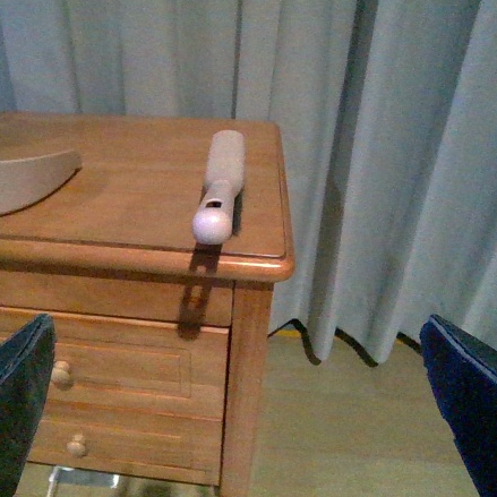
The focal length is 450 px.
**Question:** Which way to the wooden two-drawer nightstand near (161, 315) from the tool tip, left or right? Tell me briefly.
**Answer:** left

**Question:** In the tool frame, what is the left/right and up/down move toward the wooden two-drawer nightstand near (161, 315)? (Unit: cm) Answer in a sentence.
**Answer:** The gripper should go 4.6 centimetres left and 23.1 centimetres down.

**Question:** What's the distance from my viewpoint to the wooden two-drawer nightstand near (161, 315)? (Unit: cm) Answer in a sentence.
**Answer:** The depth is 45.4 centimetres.

